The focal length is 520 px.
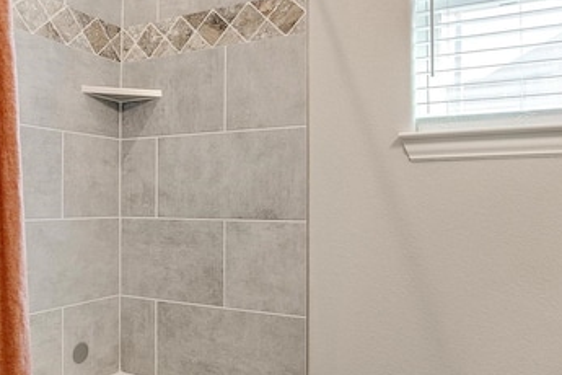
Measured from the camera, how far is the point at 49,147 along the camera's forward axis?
1.62m

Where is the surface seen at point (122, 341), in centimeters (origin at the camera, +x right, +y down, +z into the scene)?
(-60, 59, 191)

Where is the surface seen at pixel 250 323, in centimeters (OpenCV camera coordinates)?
(-10, 45, 168)

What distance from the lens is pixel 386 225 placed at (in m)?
1.51

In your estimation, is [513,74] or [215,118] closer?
[513,74]

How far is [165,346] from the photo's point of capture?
1819 mm

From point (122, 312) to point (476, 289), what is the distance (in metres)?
1.24

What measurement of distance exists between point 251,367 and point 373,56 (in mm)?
1048

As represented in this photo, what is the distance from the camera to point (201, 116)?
178 cm

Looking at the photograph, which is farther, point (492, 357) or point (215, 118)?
point (215, 118)

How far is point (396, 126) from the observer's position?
4.95 feet

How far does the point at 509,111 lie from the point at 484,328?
0.58m

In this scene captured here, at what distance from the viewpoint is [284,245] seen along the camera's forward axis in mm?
1644

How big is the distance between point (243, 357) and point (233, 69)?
0.96 meters

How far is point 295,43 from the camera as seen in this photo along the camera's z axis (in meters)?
1.65

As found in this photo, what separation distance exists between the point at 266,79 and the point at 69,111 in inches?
26.3

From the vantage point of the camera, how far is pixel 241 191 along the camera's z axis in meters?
1.71

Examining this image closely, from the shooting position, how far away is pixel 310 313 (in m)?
1.61

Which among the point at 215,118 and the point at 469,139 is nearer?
the point at 469,139

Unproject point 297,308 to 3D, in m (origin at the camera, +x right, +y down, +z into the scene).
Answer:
(0.05, 0.38, 1.62)

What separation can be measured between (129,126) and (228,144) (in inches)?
17.4
